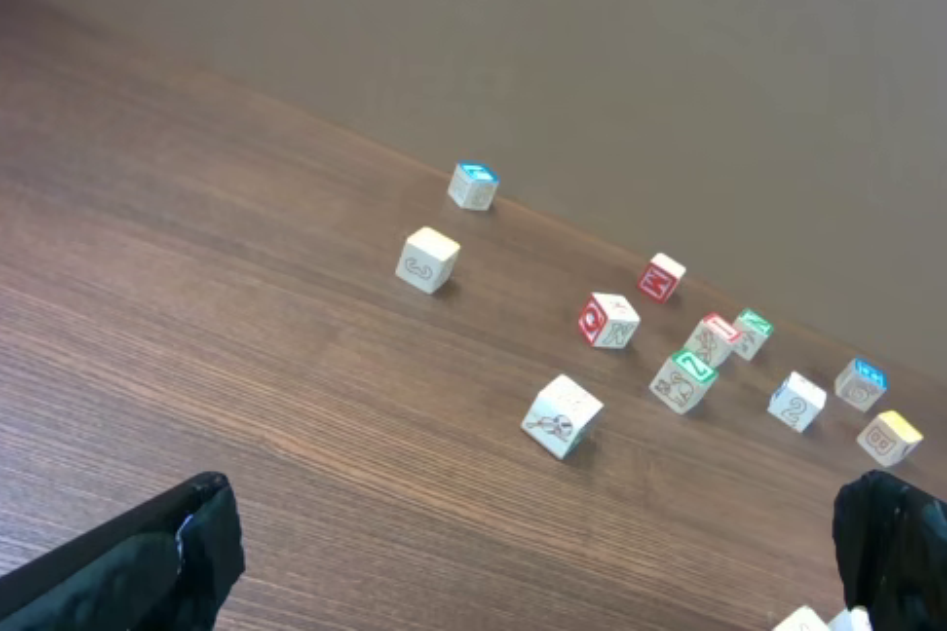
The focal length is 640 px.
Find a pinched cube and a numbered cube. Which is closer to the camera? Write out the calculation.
Pinched cube: pixel (610, 318), depth ≈ 45.0 cm
Numbered cube: pixel (558, 423), depth ≈ 34.7 cm
Compare the depths: 34.7 < 45.0
Closer to the camera: numbered cube
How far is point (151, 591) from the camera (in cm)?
7.6
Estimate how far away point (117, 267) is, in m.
0.33
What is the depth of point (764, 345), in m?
0.59
